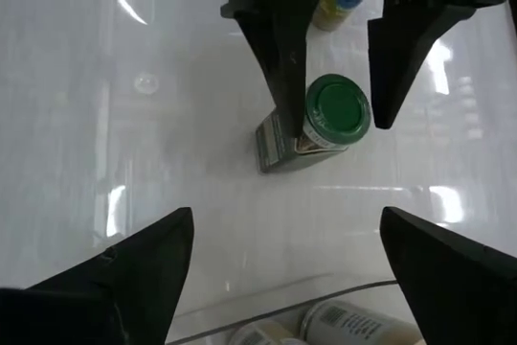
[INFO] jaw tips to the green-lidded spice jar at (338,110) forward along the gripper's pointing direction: 8.7 centimeters
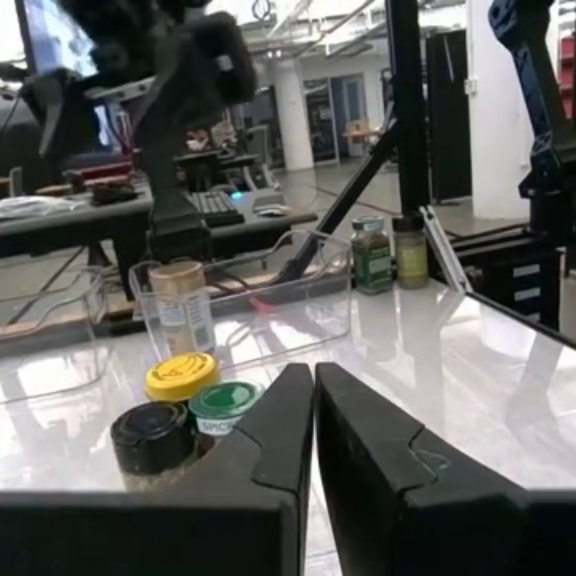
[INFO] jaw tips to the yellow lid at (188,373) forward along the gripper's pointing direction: 20.3 centimeters
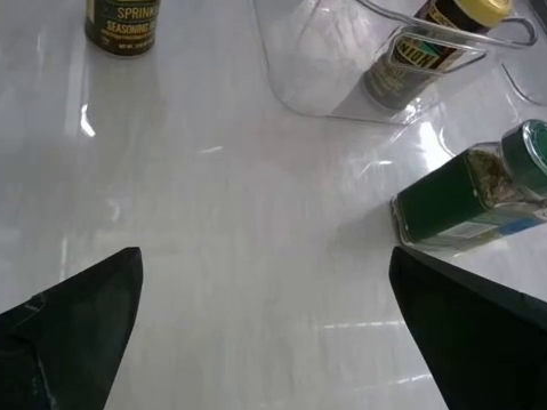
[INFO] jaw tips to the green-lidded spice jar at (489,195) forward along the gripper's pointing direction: 10.4 centimeters
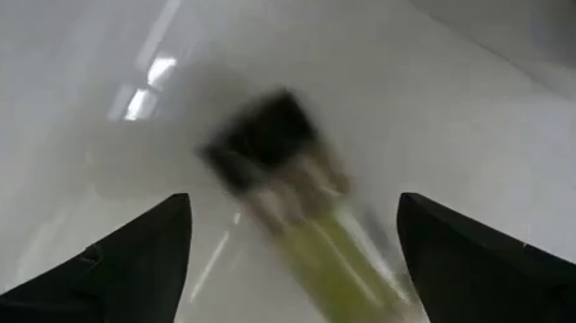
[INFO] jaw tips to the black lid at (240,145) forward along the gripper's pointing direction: 4.9 centimeters
